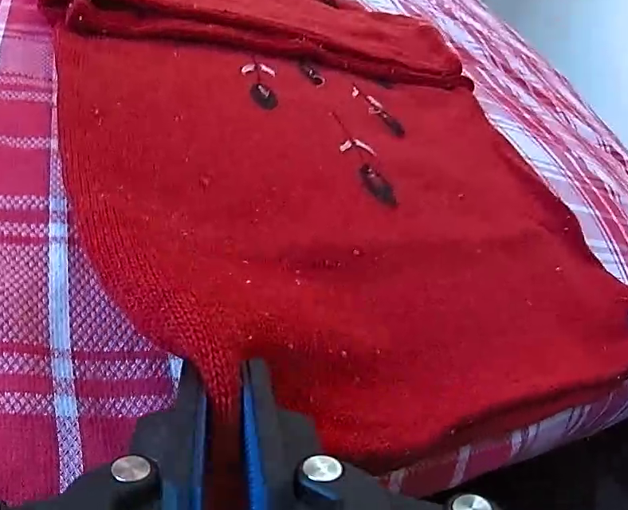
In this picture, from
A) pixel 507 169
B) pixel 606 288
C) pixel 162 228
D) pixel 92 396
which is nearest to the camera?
pixel 92 396

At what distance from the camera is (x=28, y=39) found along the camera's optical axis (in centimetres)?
24.3

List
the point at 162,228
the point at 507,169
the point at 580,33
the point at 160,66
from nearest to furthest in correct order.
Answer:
the point at 162,228 → the point at 160,66 → the point at 507,169 → the point at 580,33

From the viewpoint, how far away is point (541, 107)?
0.630 m

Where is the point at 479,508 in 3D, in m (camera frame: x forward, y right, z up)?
(0.071, 0.029, -0.041)

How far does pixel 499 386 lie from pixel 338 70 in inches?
10.37

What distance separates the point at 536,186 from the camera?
1.182ft

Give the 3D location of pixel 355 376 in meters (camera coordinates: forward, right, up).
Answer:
(0.178, 0.016, -0.045)

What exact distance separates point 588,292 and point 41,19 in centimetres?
41.3

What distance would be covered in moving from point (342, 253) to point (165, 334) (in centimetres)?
10.9

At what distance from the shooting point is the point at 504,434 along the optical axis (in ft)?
0.703

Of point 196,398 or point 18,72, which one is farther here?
point 18,72

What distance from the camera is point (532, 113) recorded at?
554 mm

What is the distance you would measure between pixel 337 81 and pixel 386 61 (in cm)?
7.6

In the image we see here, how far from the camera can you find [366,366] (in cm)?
18.4

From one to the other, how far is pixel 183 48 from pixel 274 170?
122 millimetres

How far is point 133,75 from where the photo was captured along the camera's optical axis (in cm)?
24.8

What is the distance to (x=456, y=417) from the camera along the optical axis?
18.8 centimetres

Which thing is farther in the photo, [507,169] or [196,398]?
[507,169]

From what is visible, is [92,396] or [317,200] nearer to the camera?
[92,396]

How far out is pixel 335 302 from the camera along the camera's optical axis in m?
0.198

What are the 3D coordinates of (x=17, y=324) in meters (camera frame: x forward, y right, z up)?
(0.142, -0.098, -0.024)

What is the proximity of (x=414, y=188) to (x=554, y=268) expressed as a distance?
115mm
